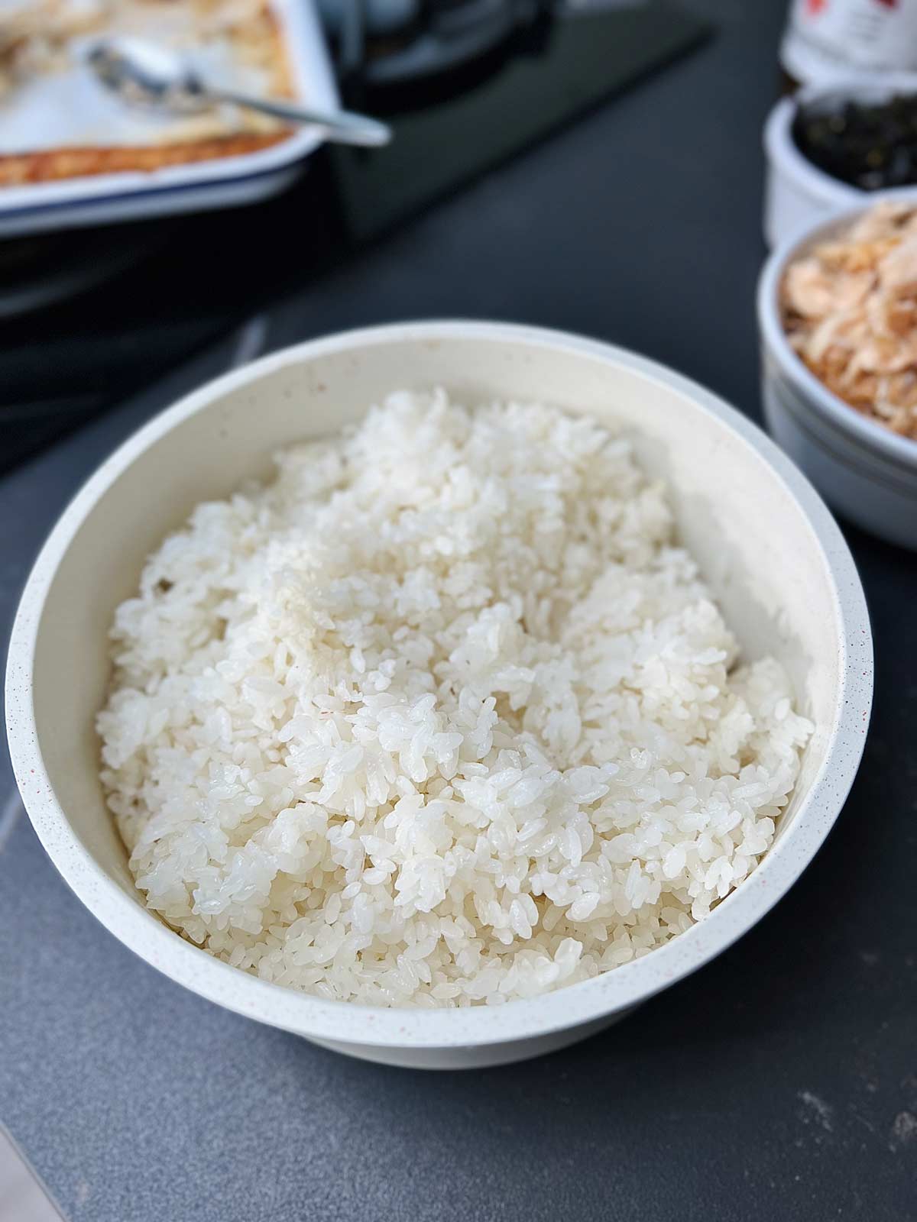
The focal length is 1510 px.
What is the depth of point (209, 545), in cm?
61.8
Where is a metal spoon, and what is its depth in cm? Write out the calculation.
Location: (195, 95)
Edges: (87, 58), (390, 138)
Apparent size = sqrt((390 - 87)^2 + (138 - 58)^2) = 313 px
True size ≈ 17.5 cm
Depth = focal length * true size / apparent size = 1510 * 17.5 / 313 = 84.4 cm
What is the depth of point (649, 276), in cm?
83.0
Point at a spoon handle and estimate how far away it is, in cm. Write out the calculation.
Location: (327, 120)
Edges: (207, 91), (390, 137)
Apparent size = sqrt((390 - 207)^2 + (137 - 91)^2) = 189 px
True size ≈ 10.2 cm
Depth = focal length * true size / apparent size = 1510 * 10.2 / 189 = 81.5 cm
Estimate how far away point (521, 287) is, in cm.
82.9
